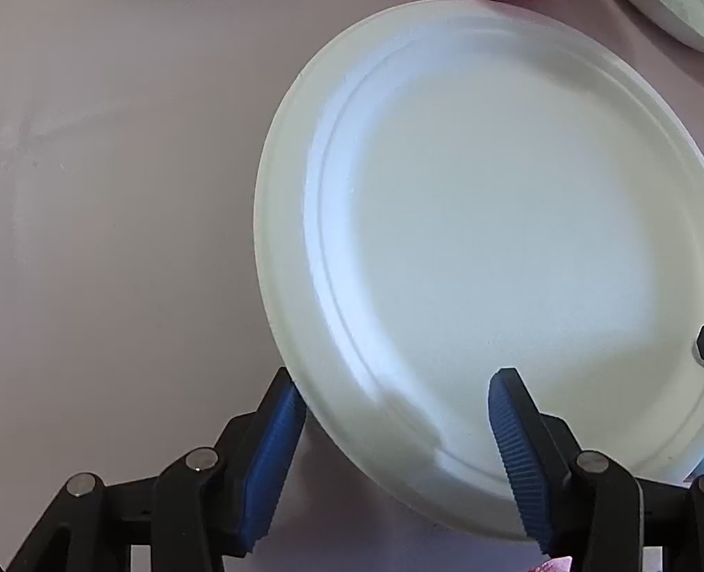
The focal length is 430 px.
**Question:** Which has the lower depth value, the spot at pixel (266, 261) or the spot at pixel (81, 102)? Tell me briefly.
**Answer:** The spot at pixel (266, 261) sits closer.

**Question:** Depth estimate for the spot at pixel (144, 149), please. Roughly is fine. Tell me briefly.
**Answer:** I'd say 14 cm.

**Question:** Distance from the spot at pixel (26, 273) to the spot at pixel (144, 149)? Roughly is fine. Tell me briefly.
**Answer:** Around 7 cm.

**Question:** What is the distance between the spot at pixel (266, 261) and the spot at pixel (472, 276), measured point to point? Roughly is fine. Tell me briefly.
**Answer:** Around 7 cm, point to point.

**Question:** What's the depth of the spot at pixel (26, 273) in this frame? Roughly is fine. Tell me briefly.
**Answer:** It's about 13 cm away.

**Question:** What is the distance between the camera and the spot at pixel (472, 276)? Roughly is fine. Tell me briefly.
**Answer:** About 14 cm from the camera.

**Question:** The spot at pixel (361, 33) is how far from the spot at pixel (81, 102)? Roughly is fine. Tell me briefly.
**Answer:** They're about 12 cm apart.

